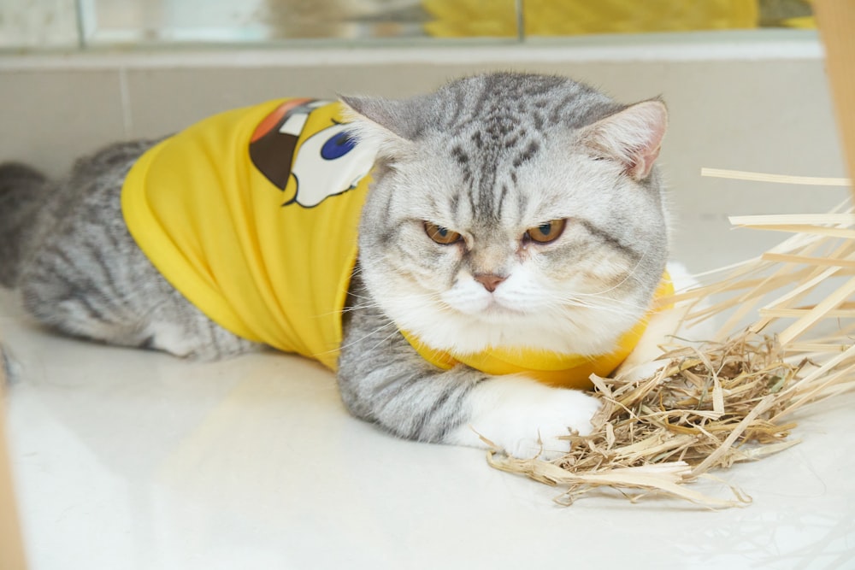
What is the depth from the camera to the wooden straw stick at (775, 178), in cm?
73.6
